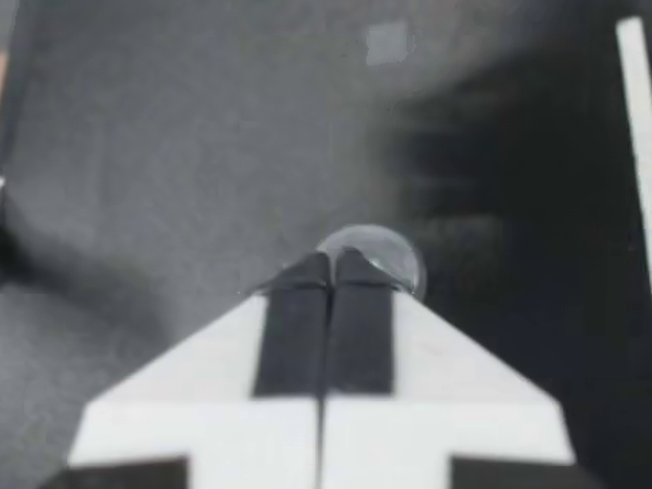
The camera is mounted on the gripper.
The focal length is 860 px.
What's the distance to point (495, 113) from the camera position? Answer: Around 37.4 cm
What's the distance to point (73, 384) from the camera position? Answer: Around 37.5 cm
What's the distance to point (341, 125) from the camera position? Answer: Around 39.5 cm
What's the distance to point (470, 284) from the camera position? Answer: Around 34.0 cm
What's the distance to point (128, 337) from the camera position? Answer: Around 37.7 cm
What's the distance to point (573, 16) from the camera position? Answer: Around 38.2 cm
